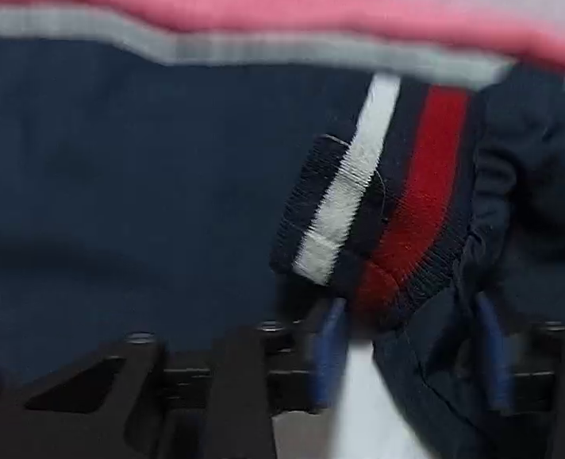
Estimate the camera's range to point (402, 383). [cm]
12.5 centimeters
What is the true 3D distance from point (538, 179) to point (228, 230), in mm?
86 millimeters
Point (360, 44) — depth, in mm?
225 millimeters
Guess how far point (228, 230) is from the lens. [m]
0.169 meters
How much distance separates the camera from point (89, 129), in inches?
8.1 inches
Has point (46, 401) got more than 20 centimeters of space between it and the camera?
No
